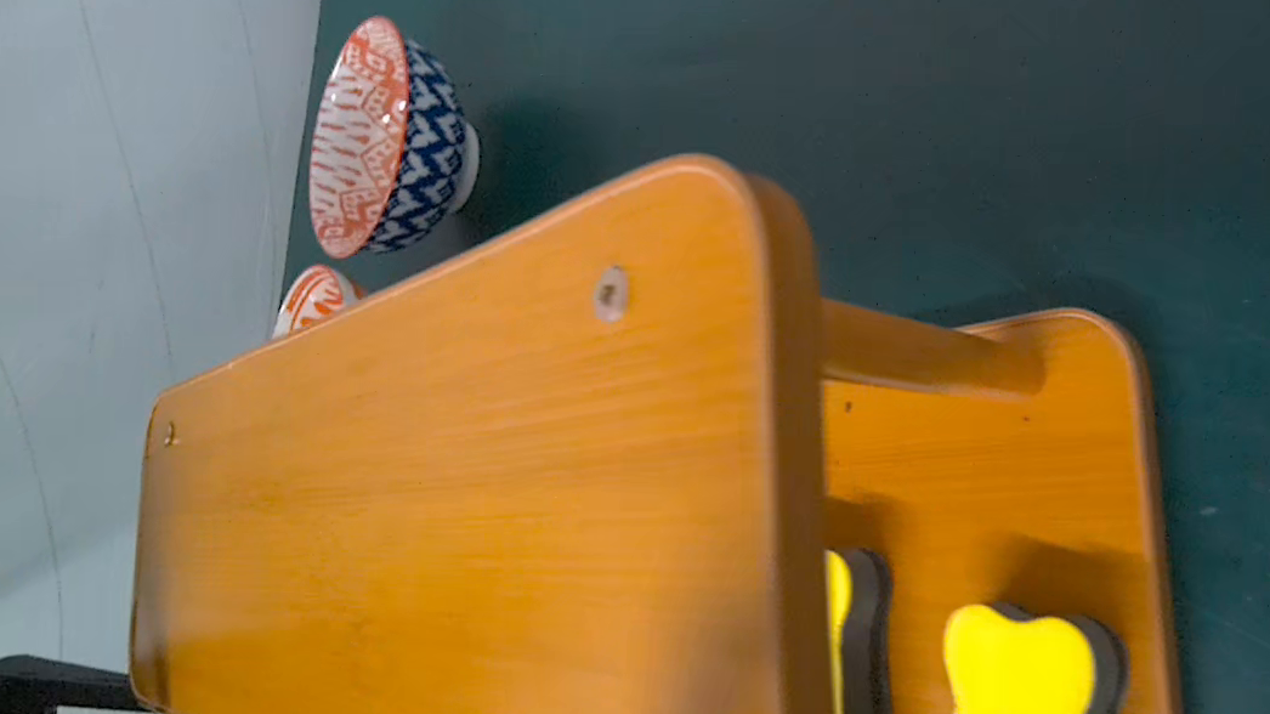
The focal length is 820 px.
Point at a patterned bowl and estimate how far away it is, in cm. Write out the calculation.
Position in the image: (417, 177)
Edges: (393, 23), (393, 249)
Apparent span = 249 − 23 = 226 px
Actual span ≈ 10.9 cm
Distance = focal length × actual span / apparent span = 820 × 10.9 / 226 = 39.5 cm
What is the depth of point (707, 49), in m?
0.334
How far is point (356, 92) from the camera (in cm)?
45.0
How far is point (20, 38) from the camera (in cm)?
54.3
